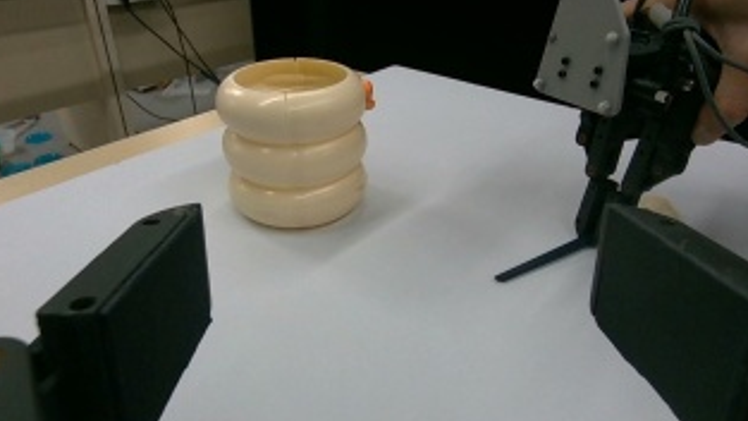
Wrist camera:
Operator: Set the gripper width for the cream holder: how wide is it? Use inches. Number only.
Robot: 4
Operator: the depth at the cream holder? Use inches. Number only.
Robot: 13
